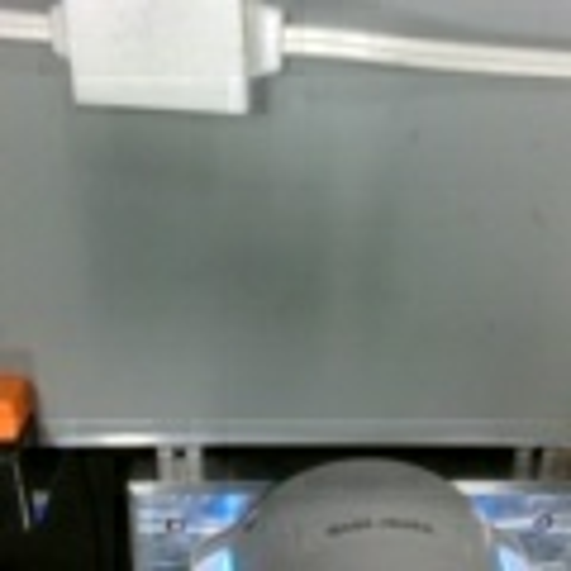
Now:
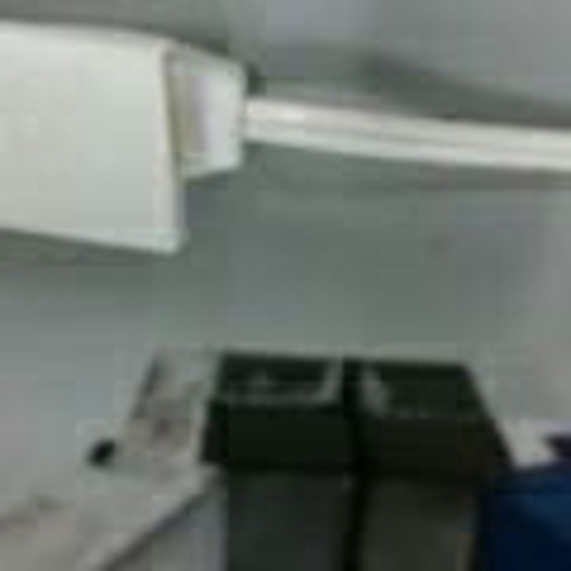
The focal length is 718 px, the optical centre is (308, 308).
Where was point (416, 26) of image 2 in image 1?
out of view
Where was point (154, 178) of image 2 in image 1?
[232, 62]
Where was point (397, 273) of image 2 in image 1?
[387, 158]
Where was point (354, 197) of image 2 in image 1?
[355, 102]
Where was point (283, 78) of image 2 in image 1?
[305, 17]
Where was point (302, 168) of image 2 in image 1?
[319, 82]
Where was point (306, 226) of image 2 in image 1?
[323, 124]
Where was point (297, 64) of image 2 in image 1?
[314, 7]
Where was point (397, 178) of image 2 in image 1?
[383, 86]
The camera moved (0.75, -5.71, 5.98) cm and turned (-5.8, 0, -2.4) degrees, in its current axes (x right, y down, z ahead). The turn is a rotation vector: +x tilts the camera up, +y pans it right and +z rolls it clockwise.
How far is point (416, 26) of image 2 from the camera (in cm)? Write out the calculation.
Same point in image 1: out of view, so can't triangulate
Estimated depth ≈ 12.5 cm
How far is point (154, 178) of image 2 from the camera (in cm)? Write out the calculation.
Same point in image 1: (232, 62)
Lens distortion: small
Corrected for the turn = (232, 62) rotated by (5.8, 0, 2.4) degrees = (241, -26)
Parallax in y = -26 − 178 = -204 px
Pixels from centre = -26 − 308 = -334 px
Depth = (focal length × move down − pixels from centre × move ahead) / parallax = (718 × (-5.71) − (-334) × 5.98) / (-204) = (-4099.78 − (-1997.32)) / (-204) = -2102.46 / (-204) = 10.3 cm
